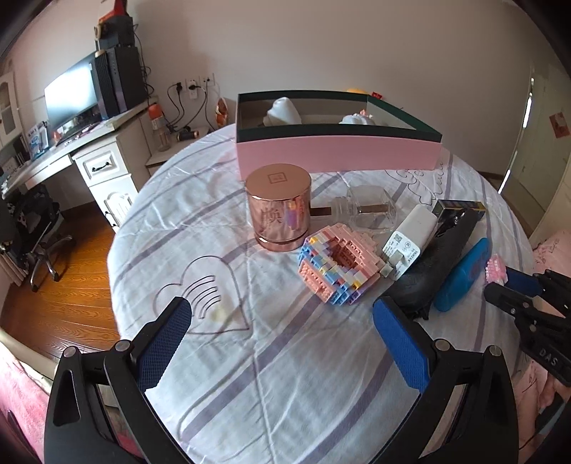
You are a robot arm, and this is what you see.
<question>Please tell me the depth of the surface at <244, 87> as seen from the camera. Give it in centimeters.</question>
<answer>107.4 cm.</answer>
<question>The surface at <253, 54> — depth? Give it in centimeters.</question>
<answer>93.0 cm.</answer>
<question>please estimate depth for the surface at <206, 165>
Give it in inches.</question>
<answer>10.3 in.</answer>
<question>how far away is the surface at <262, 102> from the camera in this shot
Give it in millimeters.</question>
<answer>374 mm.</answer>
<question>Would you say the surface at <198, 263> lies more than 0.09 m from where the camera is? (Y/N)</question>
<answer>Y.</answer>
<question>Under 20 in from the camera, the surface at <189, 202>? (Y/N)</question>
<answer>Y.</answer>
